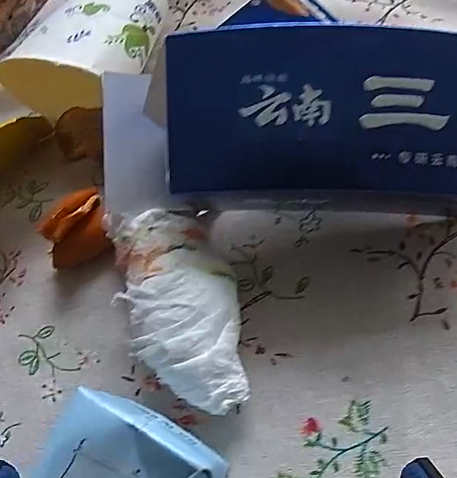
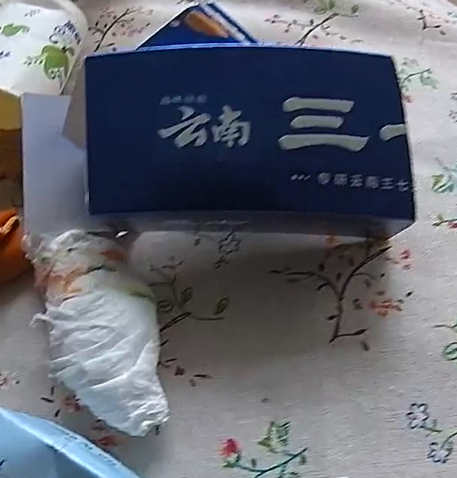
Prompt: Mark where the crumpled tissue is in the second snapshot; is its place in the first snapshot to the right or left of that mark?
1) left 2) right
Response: 2

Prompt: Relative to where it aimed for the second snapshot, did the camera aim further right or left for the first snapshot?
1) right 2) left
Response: 2

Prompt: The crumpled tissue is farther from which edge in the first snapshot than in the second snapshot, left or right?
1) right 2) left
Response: 2

